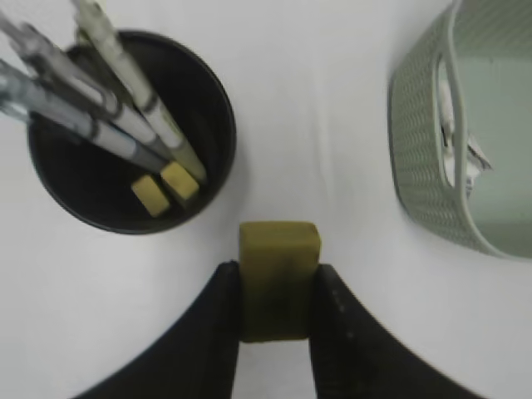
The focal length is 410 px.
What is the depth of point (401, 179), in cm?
27.6
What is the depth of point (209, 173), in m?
0.24
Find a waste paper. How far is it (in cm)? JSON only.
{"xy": [475, 161], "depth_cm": 29.8}
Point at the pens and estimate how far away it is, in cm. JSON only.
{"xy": [134, 121], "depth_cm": 18.7}
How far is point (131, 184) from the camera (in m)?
0.24
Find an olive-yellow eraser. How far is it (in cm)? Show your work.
Pixel: (278, 266)
Opposite edges: (280, 221), (280, 340)
Apparent size = 340 - 221 = 119 px
True size: about 3.5 cm
Distance from the camera = focal length * true size / apparent size = 410 * 3.5 / 119 = 12.1 cm
